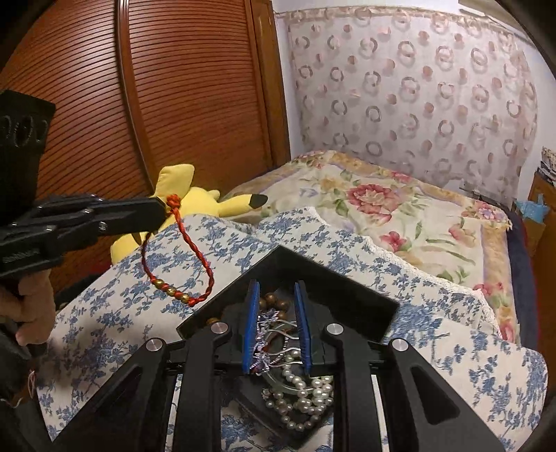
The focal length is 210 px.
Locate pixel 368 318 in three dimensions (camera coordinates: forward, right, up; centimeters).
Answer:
(16.1, 7.8, -7.1)

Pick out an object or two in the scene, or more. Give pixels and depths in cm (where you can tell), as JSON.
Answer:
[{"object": "pearl string", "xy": [305, 393]}, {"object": "wooden slatted wardrobe", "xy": [156, 104], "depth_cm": 62.1}, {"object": "bracelet", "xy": [180, 264]}, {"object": "purple flower hair comb", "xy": [267, 344], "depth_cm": 15.9}, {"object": "black open box", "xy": [350, 295], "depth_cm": 16.8}]

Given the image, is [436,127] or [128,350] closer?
[128,350]

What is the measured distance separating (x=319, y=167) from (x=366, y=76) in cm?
108.9

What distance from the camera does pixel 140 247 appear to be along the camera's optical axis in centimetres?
33.8

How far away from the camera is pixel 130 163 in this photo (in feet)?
2.20

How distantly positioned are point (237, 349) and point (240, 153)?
3.671ft

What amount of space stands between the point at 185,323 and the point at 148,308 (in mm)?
126

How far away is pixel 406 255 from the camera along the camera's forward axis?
60.2 cm

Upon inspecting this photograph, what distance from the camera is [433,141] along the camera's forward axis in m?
1.27

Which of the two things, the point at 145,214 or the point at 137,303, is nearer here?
the point at 145,214

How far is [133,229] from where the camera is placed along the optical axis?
10.5 cm

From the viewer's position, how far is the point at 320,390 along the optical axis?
0.13 m

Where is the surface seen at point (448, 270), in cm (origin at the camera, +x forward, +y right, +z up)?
(51.8, 55.1, -11.4)

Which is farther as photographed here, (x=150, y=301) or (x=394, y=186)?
(x=394, y=186)

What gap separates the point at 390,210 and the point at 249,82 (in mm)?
953

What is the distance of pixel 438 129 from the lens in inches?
46.49

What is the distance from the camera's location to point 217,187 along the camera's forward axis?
1.02m
